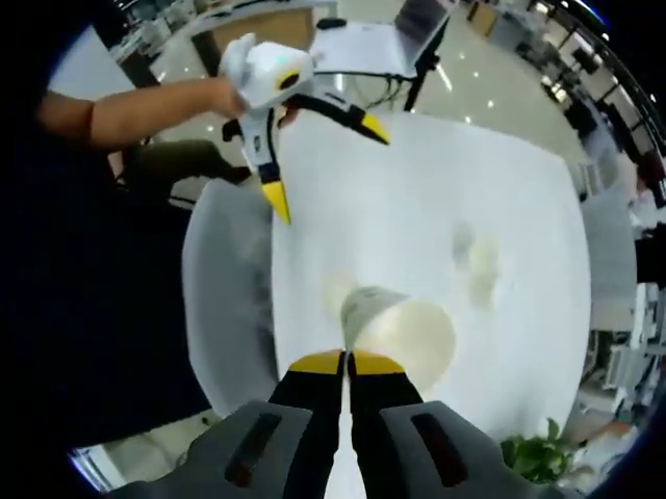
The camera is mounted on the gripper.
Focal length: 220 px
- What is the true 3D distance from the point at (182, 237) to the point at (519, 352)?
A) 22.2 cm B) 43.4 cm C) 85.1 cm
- C
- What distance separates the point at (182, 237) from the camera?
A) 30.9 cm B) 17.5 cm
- A
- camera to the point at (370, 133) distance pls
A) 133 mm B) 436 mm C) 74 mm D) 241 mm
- D
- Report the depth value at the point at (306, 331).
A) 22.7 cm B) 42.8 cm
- B
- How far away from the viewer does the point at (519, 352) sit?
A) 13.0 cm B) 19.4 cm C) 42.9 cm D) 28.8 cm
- C
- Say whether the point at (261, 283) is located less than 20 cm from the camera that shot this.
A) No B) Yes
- A
